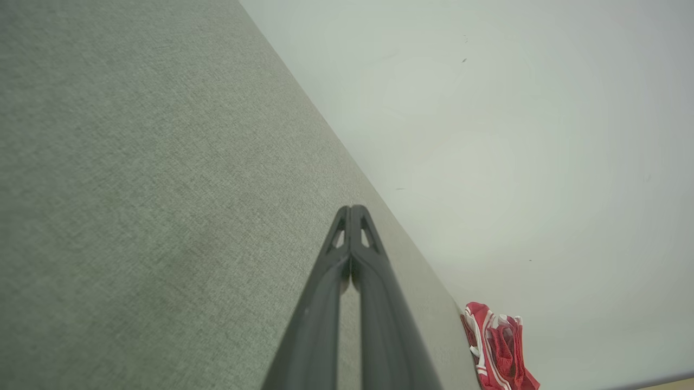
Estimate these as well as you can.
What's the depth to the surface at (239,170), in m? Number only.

0.199

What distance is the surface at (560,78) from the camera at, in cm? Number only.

50.0

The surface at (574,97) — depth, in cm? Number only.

51.5

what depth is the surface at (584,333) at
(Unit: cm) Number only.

88.7

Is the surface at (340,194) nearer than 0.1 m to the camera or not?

No

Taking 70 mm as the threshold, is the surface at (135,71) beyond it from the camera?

Yes

